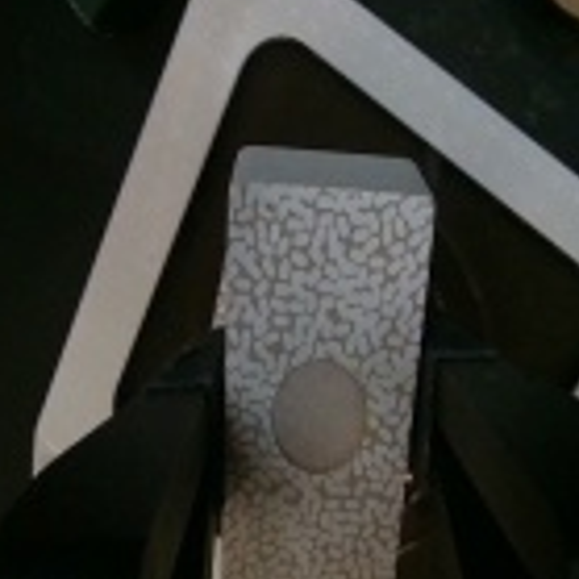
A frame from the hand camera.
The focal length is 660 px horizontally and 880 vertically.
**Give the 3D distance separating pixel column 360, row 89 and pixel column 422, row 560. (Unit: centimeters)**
Straight line: 11.5 cm.

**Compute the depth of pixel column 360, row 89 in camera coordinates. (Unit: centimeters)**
Approximately 19.4 cm.

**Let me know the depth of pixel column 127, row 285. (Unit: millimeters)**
Somewhere near 224 mm.

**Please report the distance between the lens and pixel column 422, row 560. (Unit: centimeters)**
Pixel column 422, row 560 sits about 21.5 cm away.

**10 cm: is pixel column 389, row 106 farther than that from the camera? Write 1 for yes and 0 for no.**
1

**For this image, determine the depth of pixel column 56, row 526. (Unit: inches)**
I'd estimate 3.0 in.

